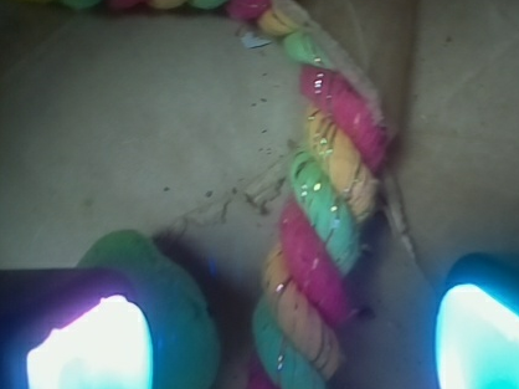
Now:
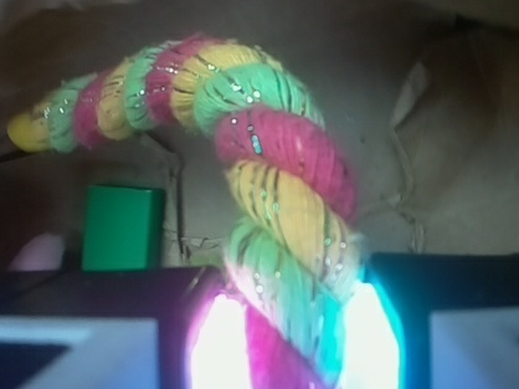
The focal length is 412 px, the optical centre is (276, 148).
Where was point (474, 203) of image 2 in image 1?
[460, 84]
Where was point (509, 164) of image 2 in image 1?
out of view
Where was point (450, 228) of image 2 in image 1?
[434, 145]
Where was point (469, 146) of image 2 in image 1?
out of view
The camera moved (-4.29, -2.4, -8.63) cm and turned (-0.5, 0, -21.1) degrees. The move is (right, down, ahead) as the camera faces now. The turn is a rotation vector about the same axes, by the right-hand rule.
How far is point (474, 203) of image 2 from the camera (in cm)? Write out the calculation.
In image 1: (460, 84)
Lens distortion: small
Without the rotation = (460, 84) rotated by (0.5, 0, 21.1) degrees = (471, 151)
Disparity in y = 151 − 203 = -52 px
Pixels from centre = 151 − 148 = 3 px
Depth = (focal length × move down − pixels from centre × move ahead) / disparity = (412 × (-2.4) − 3 × (-8.63)) / (-52) = (-988.8 − (-25.89)) / (-52) = -962.91 / (-52) = 18.5 cm
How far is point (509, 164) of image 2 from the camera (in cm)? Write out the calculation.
In image 1: out of view, so can't triangulate
Depth by eye ≈ 17.9 cm
